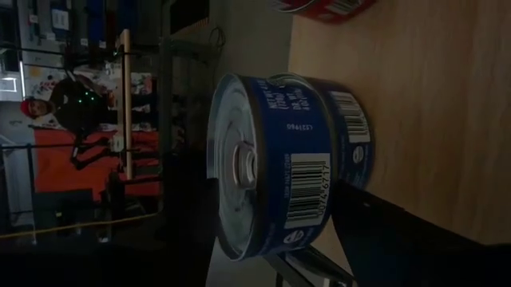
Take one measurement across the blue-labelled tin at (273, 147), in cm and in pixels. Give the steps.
Physical size ≈ 7.7 cm
Endpoints: (273, 78), (273, 252)
Apparent size = 252 - 78 = 174 px
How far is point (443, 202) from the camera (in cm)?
10.6
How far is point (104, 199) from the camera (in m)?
2.377
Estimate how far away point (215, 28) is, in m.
2.251
